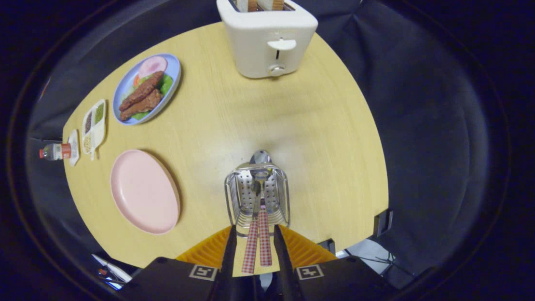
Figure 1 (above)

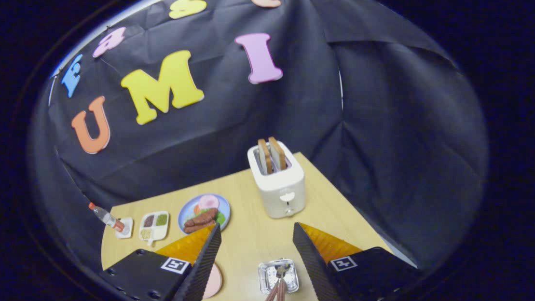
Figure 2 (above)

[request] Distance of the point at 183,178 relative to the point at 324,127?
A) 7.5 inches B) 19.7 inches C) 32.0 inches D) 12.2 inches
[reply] C
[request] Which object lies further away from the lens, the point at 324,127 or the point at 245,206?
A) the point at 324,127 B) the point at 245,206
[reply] A
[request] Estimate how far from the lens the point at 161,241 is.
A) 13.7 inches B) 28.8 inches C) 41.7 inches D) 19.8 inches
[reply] A
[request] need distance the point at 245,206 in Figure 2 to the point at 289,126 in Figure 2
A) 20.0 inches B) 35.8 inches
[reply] A
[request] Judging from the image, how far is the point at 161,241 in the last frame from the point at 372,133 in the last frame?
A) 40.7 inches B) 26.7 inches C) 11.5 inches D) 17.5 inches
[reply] A
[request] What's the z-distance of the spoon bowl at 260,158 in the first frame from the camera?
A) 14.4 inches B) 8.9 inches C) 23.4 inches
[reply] B
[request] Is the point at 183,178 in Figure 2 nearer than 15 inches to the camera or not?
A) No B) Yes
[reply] A
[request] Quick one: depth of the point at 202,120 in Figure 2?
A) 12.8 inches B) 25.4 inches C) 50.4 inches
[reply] B
